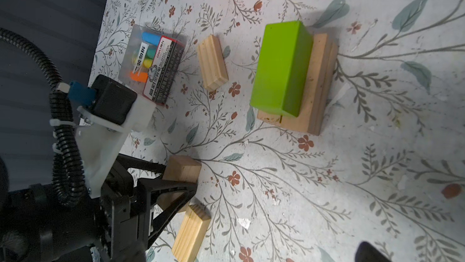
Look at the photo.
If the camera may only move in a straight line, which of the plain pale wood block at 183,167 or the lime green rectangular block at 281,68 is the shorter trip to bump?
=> The lime green rectangular block.
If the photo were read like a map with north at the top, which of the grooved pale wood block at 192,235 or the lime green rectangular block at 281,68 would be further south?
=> The grooved pale wood block.
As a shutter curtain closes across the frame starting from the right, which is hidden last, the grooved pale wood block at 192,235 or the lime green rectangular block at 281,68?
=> The grooved pale wood block.
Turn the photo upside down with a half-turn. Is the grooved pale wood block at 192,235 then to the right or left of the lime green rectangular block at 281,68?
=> Right.
